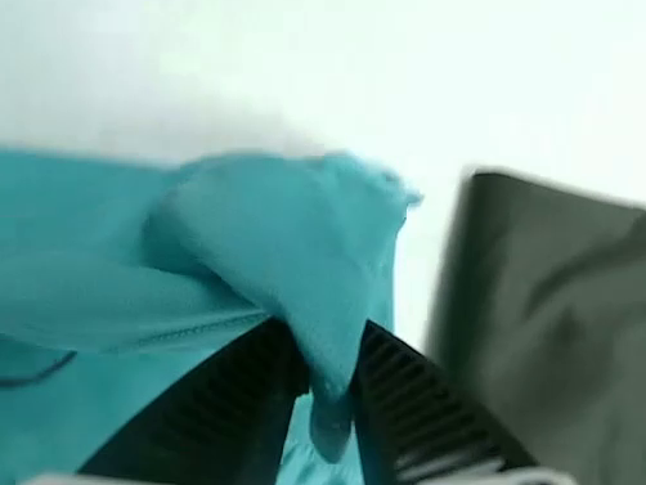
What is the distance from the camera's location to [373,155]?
0.877ft

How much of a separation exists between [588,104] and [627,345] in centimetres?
12.0

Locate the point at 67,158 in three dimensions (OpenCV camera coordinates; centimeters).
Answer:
(-10.4, -3.4, 24.5)

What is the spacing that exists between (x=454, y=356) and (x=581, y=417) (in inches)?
2.09

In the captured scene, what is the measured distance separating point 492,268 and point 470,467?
0.546 feet

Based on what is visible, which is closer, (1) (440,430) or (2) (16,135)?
(1) (440,430)

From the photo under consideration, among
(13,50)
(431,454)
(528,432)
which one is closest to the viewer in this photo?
(431,454)

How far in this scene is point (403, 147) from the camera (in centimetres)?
26.9

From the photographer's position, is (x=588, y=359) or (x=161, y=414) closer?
(x=161, y=414)

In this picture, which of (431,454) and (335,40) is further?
(335,40)

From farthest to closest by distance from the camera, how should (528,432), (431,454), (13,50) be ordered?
(13,50) → (528,432) → (431,454)

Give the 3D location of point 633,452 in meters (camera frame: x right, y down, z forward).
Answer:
(0.123, 0.083, 0.224)

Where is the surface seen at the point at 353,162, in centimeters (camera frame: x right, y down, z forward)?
(1.4, -3.6, 26.3)

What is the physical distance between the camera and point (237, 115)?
268mm

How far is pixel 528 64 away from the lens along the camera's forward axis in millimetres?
281

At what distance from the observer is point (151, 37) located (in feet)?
0.90

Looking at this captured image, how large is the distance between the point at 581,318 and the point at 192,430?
0.621 ft

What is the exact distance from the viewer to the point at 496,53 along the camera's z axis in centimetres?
28.2

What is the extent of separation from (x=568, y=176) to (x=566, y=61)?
0.06 meters

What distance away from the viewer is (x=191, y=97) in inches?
10.55

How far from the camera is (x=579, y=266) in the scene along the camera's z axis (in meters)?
0.24

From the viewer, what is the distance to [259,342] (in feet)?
0.39
